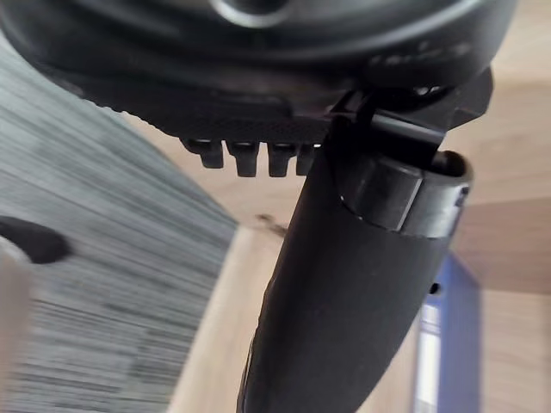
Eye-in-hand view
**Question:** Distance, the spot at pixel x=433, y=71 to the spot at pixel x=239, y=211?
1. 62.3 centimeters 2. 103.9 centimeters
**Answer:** 1.

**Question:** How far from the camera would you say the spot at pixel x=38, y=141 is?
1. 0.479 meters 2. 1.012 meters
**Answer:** 1.

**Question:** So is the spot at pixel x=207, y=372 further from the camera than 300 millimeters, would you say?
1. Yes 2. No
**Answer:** 1.

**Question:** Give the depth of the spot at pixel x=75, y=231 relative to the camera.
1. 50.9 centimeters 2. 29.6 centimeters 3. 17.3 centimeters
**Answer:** 1.

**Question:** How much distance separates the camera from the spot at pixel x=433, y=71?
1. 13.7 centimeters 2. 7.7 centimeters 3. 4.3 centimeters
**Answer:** 3.

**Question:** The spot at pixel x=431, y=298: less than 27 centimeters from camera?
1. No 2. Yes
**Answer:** 1.

